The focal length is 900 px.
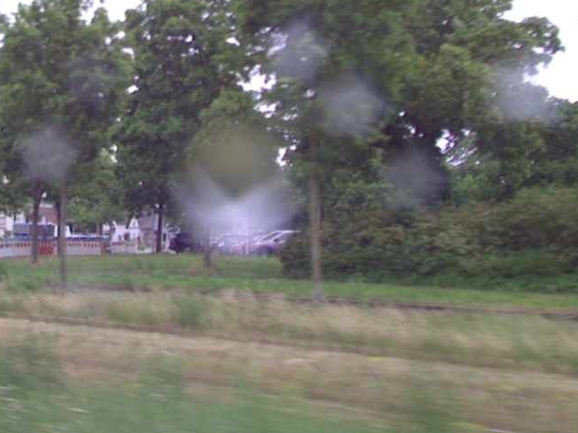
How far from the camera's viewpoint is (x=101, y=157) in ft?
57.6

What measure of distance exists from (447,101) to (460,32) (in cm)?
235

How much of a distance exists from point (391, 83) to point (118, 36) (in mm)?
5862

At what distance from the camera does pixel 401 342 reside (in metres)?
12.3

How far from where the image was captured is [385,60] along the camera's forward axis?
49.0 ft

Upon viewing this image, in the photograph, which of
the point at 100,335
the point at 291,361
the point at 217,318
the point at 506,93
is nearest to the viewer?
the point at 291,361

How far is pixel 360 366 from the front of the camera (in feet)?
34.7

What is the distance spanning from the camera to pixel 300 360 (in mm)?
11005

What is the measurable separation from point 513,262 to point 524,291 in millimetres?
3875

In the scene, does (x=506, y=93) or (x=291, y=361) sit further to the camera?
(x=506, y=93)

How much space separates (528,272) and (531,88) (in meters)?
5.44

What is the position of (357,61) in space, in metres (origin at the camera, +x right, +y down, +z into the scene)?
(1.01, -2.34, 14.47)

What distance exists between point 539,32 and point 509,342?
2040cm

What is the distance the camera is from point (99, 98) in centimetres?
1794

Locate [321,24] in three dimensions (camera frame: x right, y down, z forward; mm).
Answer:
(465, -2932, 14504)

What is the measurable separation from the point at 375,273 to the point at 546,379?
1597 centimetres

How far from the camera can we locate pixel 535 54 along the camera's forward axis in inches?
1103

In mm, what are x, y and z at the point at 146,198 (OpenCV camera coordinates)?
(-9518, -1189, 59951)

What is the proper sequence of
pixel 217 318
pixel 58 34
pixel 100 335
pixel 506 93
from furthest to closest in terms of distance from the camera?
pixel 506 93, pixel 58 34, pixel 217 318, pixel 100 335

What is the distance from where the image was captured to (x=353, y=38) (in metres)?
14.6

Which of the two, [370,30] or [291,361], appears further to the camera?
[370,30]

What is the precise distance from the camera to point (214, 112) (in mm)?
26094

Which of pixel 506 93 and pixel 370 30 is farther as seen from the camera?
pixel 506 93
